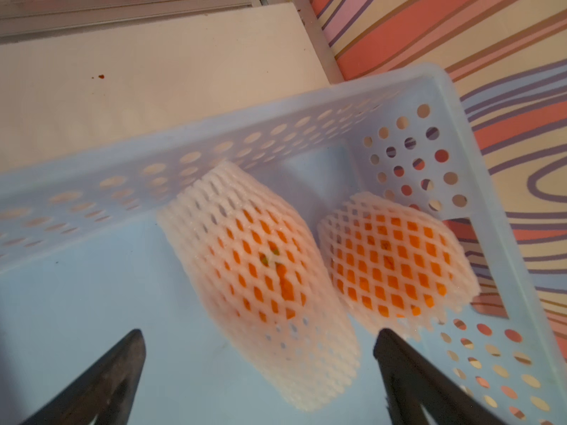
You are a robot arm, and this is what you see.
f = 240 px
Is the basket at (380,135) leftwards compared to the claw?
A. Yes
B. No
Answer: B.
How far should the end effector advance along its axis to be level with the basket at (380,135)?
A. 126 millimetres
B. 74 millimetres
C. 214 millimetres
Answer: A.
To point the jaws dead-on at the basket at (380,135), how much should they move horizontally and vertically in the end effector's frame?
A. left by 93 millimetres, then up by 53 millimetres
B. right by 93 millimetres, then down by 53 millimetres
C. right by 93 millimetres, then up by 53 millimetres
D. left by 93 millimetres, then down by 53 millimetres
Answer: C.
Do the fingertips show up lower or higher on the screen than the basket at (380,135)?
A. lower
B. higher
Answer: A.
